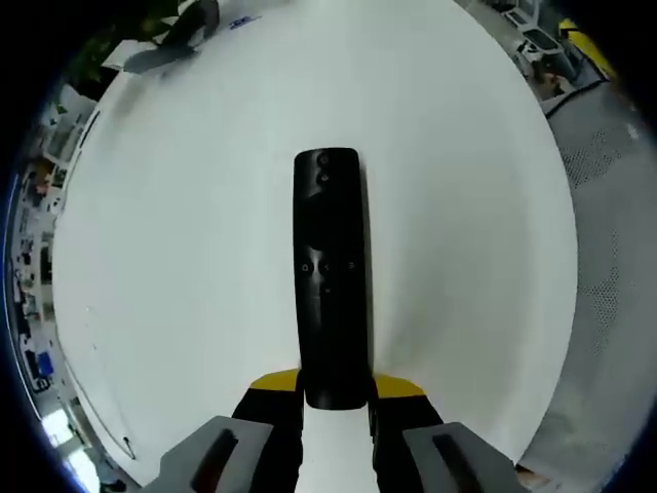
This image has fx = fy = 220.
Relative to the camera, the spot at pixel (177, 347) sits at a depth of 0.14 metres.
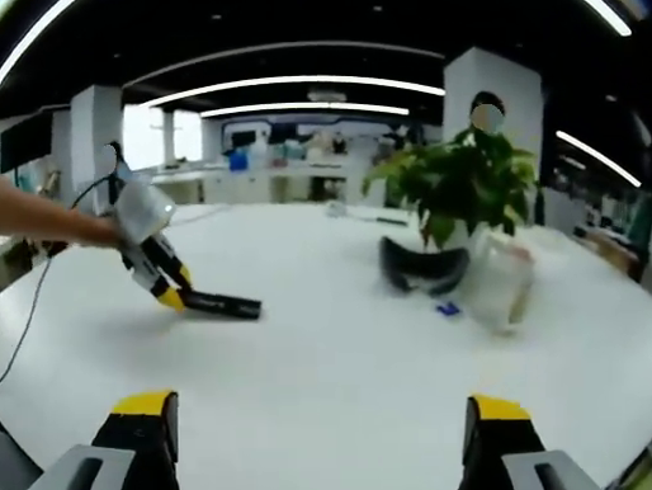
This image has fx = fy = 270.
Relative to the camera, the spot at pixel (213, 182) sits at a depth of 2.63 metres.
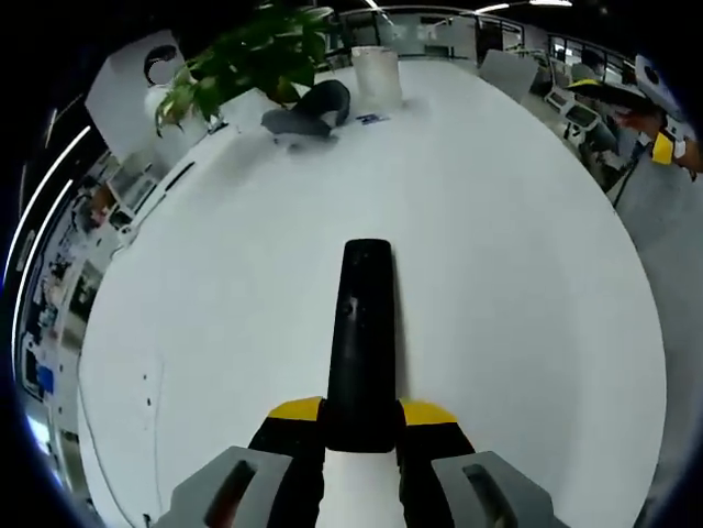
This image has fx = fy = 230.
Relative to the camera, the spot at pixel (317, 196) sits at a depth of 0.25 metres.
